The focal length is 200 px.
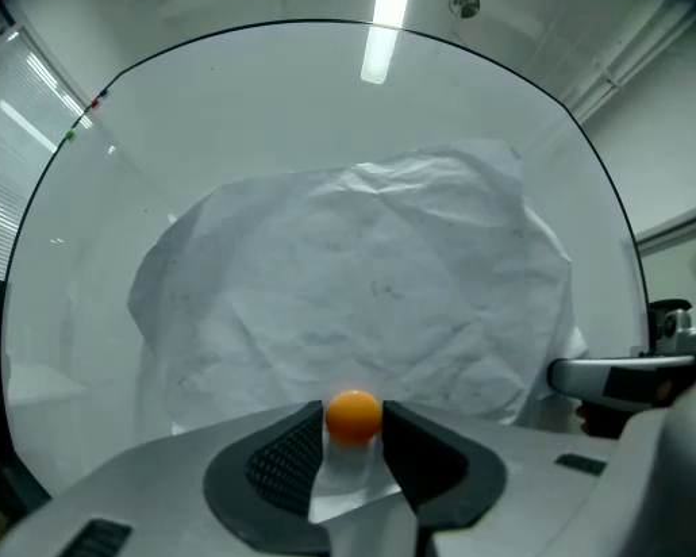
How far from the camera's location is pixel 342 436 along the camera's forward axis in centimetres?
8.9

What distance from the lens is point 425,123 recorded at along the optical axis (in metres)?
0.164

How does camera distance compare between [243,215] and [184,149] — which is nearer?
[243,215]

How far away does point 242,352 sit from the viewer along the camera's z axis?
3.88 inches

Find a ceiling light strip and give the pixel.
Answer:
(384,18)

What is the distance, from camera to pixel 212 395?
0.090 m

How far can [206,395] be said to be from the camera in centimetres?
8.9

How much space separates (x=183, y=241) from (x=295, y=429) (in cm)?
11.8

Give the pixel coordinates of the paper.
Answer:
(364, 275)

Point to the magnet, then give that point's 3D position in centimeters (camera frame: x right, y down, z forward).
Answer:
(353, 417), at (0.3, 7.3, 9.3)

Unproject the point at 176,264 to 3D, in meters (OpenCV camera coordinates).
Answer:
(-0.099, -0.011, 0.098)

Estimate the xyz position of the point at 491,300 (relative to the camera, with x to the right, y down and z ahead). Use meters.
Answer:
(0.088, 0.012, 0.109)

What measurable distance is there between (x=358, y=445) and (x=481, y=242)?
0.468 ft

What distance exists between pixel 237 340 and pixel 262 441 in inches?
2.32

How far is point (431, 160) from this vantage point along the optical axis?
133 millimetres

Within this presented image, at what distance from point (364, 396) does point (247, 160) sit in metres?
0.177

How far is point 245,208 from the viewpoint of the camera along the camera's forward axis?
118 mm

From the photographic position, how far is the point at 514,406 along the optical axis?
0.309 feet

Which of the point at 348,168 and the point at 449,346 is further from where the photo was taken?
the point at 348,168

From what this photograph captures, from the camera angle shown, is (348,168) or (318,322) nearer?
(318,322)
